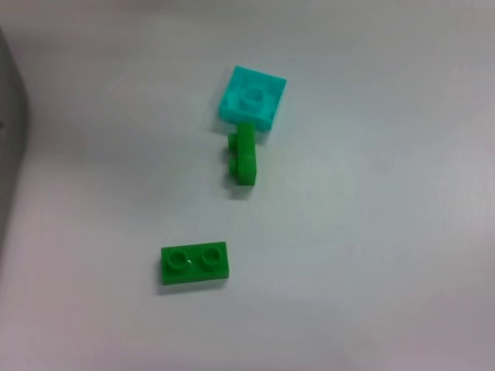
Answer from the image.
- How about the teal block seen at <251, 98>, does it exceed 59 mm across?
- No.
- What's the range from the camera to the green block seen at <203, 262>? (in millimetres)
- About 219 mm.
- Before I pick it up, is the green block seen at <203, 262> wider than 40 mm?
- No.
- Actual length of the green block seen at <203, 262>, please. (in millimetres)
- About 31 mm.
